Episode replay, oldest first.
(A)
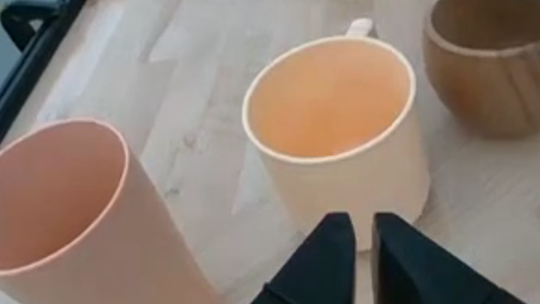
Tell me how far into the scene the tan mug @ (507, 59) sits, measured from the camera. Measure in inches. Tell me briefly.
About 11.6 in.
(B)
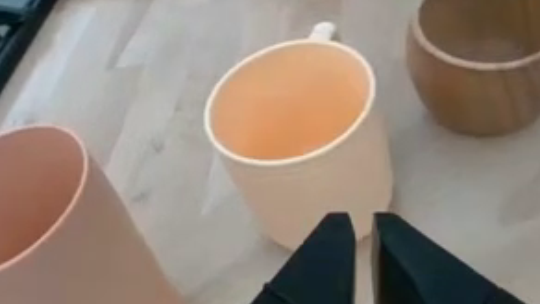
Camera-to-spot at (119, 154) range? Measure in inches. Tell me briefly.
About 19.8 in from the camera.
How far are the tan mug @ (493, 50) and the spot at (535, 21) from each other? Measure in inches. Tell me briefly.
Straight line: 1.3 in.
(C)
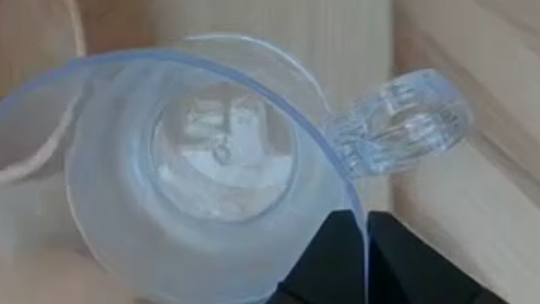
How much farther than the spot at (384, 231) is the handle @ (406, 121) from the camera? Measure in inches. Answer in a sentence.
The gap is 1.7 in.
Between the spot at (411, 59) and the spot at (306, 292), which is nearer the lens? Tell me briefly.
Closer: the spot at (306, 292)
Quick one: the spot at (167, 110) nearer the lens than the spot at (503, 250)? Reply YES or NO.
YES.
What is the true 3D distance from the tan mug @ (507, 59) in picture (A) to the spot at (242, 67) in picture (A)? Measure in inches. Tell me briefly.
Approximately 11.4 in.
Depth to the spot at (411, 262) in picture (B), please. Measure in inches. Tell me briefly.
Looks like 3.2 in.
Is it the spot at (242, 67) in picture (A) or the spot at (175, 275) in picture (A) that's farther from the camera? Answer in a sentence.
It would be the spot at (242, 67) in picture (A).
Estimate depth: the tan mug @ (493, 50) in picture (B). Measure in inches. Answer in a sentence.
Its depth is about 14.5 in.
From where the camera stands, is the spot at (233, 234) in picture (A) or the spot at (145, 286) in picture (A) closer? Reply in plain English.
The spot at (145, 286) in picture (A), by the look of it.
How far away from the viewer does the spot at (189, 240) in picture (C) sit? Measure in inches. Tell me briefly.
6.6 in, roughly.
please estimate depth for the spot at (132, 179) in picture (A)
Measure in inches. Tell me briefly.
9.5 in.
